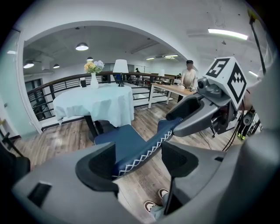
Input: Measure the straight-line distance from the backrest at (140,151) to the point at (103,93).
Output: 62.6 cm.
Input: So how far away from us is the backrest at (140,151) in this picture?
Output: 7.8 cm.
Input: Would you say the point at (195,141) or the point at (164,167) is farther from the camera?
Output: The point at (195,141).
